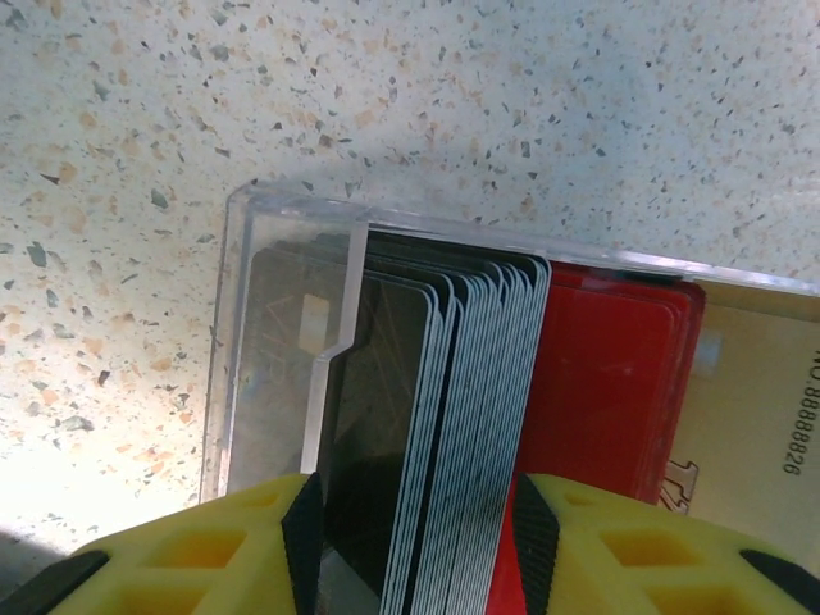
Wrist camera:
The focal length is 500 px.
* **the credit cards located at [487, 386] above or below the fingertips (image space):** above
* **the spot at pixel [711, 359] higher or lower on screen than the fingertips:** higher
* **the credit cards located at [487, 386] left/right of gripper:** right
